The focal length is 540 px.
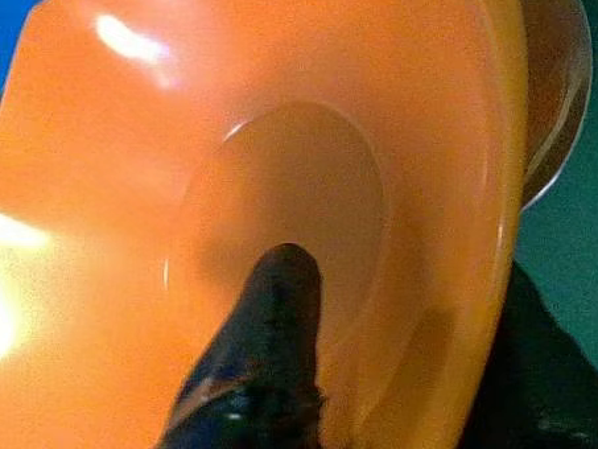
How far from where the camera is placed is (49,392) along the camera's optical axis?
17.5 centimetres

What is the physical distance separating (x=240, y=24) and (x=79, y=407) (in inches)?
4.97

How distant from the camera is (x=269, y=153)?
163mm

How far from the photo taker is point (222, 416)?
0.064m

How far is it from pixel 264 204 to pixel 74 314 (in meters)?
0.082

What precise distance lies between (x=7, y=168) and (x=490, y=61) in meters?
0.188

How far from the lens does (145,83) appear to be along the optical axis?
0.598 ft

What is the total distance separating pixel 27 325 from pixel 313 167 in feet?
0.382

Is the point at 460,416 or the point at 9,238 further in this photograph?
the point at 9,238

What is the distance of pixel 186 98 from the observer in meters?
0.179

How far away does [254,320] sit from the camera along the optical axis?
0.074 metres

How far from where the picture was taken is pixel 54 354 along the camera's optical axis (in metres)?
0.186

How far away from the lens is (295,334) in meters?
0.072

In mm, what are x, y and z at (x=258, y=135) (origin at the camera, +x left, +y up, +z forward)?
(12, 28, 166)

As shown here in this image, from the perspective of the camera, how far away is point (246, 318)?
0.075 metres

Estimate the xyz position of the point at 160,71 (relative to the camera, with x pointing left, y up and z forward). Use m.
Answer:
(0.046, 0.051, 0.180)

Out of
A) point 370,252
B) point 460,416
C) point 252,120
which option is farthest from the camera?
point 252,120

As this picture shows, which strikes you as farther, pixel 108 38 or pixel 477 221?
pixel 108 38

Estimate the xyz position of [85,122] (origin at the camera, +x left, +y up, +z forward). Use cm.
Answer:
(7.6, 3.6, 19.5)

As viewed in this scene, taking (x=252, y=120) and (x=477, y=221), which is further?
(x=252, y=120)

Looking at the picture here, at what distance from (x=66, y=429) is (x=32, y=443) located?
0.033ft

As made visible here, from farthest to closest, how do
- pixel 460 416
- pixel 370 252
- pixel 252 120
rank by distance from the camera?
pixel 252 120, pixel 370 252, pixel 460 416

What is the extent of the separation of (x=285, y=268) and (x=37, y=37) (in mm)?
158
